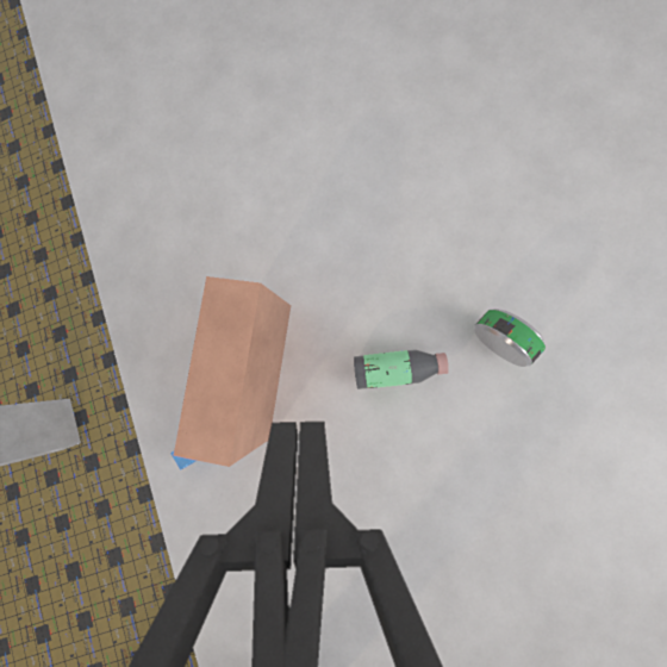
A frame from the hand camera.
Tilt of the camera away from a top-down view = 9 deg
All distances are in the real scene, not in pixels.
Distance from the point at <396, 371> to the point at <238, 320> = 8 inches
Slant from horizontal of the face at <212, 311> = 0 deg
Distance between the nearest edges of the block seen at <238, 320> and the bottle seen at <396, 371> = 4 inches
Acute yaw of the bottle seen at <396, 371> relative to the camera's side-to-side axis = 6 deg
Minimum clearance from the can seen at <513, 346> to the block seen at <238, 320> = 11 inches
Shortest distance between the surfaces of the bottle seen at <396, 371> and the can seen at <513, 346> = 2 inches
